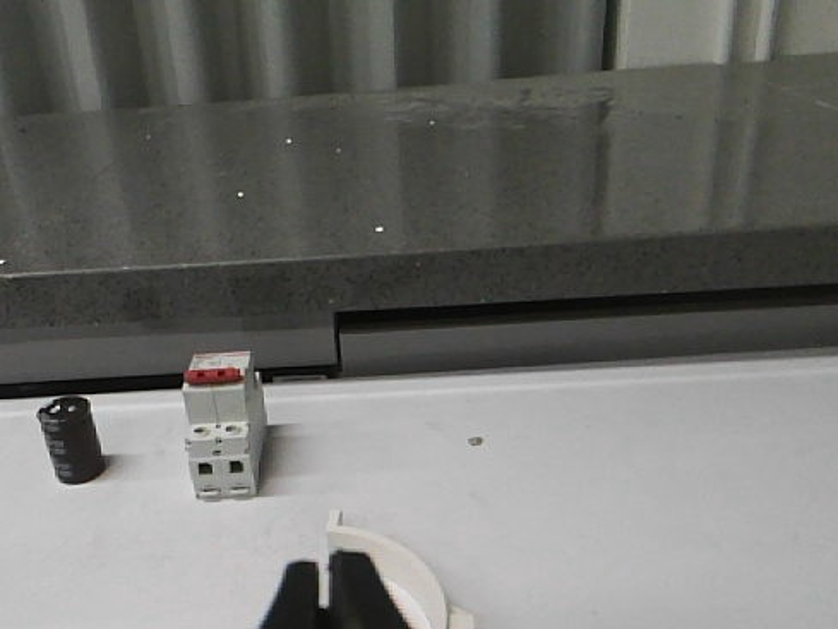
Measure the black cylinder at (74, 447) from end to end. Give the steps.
Real size ≈ 5.3 cm
Edge pixels: (59, 397), (85, 483)
Size in the image = sqrt((85 - 59)^2 + (483 - 397)^2) = 90 px
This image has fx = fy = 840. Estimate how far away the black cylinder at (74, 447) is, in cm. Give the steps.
Depth = focal length * real size / size in the image = 840 * 5.3 / 90 = 49.5 cm
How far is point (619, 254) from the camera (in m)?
0.53
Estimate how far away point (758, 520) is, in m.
0.43
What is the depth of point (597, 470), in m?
0.47
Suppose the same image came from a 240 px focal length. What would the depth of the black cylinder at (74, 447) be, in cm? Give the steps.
Depth = focal length * real size / size in the image = 240 * 5.3 / 90 = 14.1 cm
